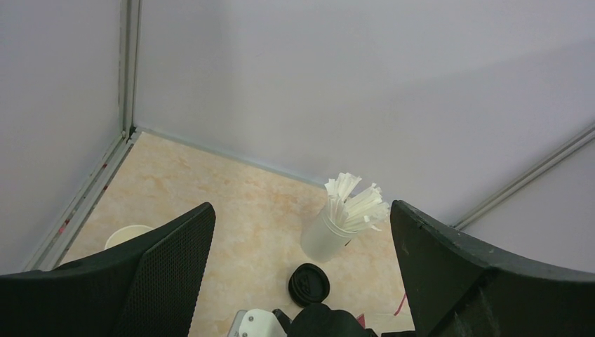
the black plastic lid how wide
3.8 inches

